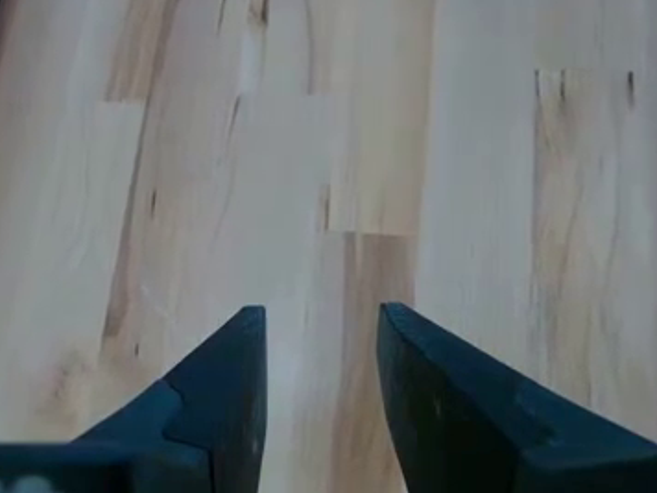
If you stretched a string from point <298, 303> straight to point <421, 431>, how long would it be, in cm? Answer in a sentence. Point <298, 303> and point <421, 431> sit about 16.6 centimeters from each other.
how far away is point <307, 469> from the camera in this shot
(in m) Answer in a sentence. In camera coordinates, point <307, 469> has a depth of 0.236 meters.
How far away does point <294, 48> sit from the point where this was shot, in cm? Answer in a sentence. Relative to the camera, point <294, 48> sits at a depth of 27.7 centimeters.
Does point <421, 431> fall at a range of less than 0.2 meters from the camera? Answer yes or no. yes
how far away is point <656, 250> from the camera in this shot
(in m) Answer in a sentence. In this image, the depth of point <656, 250> is roughly 0.242 meters.
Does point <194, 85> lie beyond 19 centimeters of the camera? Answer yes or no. yes
